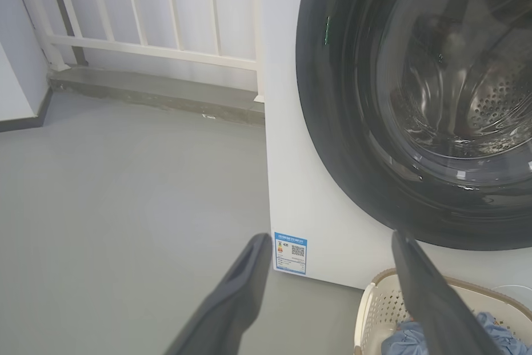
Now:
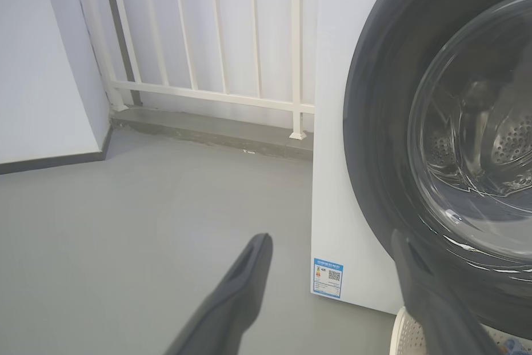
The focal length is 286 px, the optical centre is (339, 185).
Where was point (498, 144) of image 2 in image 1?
[475, 107]
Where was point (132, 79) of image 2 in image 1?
[71, 34]
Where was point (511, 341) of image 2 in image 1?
[483, 314]
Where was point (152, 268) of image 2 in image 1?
[95, 248]
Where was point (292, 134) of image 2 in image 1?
[256, 97]
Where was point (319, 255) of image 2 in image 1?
[280, 229]
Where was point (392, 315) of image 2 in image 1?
[360, 290]
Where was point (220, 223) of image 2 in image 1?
[175, 196]
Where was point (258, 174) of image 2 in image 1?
[218, 142]
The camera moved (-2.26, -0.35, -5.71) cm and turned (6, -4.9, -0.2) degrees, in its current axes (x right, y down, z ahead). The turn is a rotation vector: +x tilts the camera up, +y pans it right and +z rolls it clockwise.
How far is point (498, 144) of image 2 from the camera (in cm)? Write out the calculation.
Same point in image 1: (475, 107)
Lens distortion: small
Corrected for the turn = (475, 107) rotated by (-6, 4.9, 0.2) degrees = (503, 136)
Shift in y = 136 - 144 = -8 px, too small to triangulate
Depth ~ 42.8 cm
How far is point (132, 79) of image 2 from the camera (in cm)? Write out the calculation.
Same point in image 1: (71, 34)
Lens distortion: too large to triangulate
Depth ~ 137.4 cm
